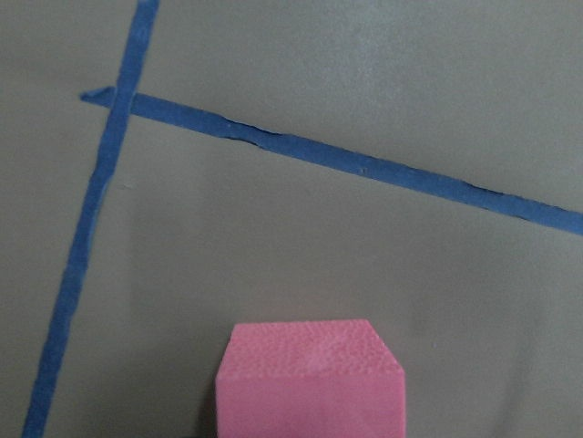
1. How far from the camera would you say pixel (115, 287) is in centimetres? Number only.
19.1
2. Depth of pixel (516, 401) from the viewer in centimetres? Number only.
19.9
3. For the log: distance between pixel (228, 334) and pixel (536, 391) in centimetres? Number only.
14.8
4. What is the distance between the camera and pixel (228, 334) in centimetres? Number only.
19.3
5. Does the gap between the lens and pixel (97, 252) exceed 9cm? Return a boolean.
true
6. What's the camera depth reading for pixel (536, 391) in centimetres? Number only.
19.9
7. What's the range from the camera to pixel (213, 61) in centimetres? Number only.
19.0
